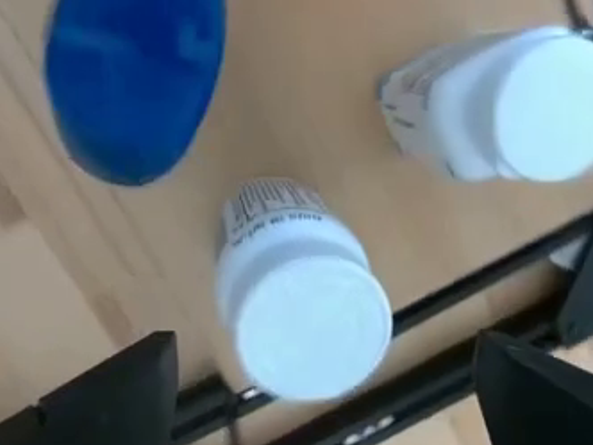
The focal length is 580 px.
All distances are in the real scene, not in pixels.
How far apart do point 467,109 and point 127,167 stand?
0.100 metres

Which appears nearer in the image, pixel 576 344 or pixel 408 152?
pixel 408 152

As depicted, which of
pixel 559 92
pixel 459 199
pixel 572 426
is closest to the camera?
pixel 572 426

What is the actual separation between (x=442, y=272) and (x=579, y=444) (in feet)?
0.624

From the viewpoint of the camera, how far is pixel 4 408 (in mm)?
289

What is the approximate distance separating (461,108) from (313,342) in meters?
0.084

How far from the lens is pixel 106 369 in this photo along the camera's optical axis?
8.5 centimetres

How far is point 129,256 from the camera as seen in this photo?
0.923 ft

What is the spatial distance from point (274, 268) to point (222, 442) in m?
0.202

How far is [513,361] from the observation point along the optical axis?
3.61 inches

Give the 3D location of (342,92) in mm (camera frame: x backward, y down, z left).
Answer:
(-236, -52, -18)

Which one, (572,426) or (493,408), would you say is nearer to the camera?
(572,426)

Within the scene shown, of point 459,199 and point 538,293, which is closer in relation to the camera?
point 459,199

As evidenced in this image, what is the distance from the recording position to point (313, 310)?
0.503 ft

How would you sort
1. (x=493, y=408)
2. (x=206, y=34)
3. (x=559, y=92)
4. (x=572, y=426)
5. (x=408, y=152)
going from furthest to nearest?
1. (x=408, y=152)
2. (x=559, y=92)
3. (x=206, y=34)
4. (x=493, y=408)
5. (x=572, y=426)

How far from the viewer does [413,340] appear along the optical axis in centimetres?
31.9

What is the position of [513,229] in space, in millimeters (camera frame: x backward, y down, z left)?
(-264, 3, -98)

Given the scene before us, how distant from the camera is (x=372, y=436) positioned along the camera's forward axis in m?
0.309

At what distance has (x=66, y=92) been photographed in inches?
5.31

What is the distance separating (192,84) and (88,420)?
0.091 meters

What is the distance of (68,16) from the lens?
13.1cm

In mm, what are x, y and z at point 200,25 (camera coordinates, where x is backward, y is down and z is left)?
(-136, -45, 22)

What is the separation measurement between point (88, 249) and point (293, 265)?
0.528ft
